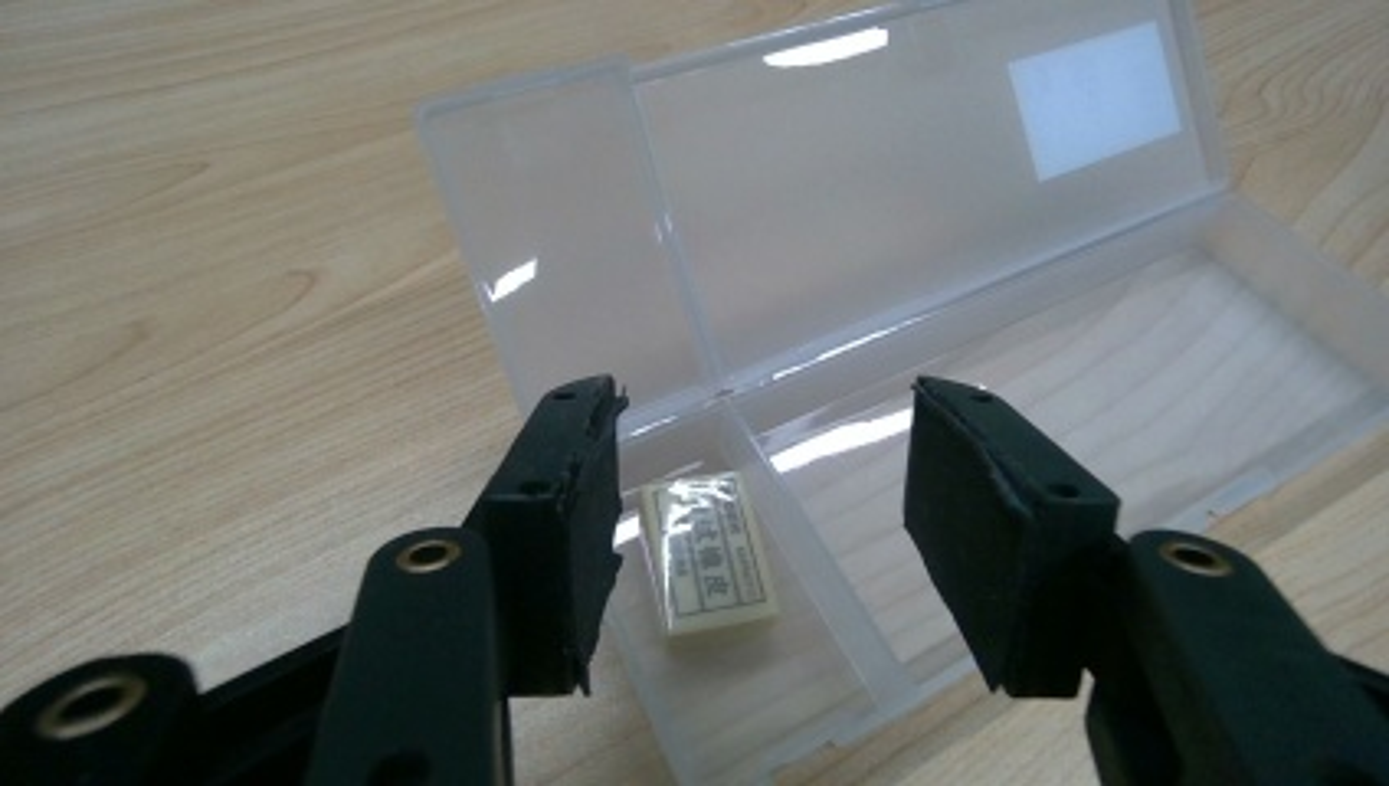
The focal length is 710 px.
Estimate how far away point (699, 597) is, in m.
0.151
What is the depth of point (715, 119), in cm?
15.3
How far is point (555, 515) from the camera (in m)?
0.072
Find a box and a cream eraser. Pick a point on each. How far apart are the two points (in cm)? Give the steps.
Box: pixel (899, 191), depth ≈ 17.2 cm
Cream eraser: pixel (705, 555), depth ≈ 15.6 cm
Offset in the image plane ≈ 9.7 cm
Depth offset = 17.2 − 15.6 = 1.6 cm
Total distance = √(offset in the image plane² + depth offset²) = √(9.7² + 1.6²) = 9.8 cm
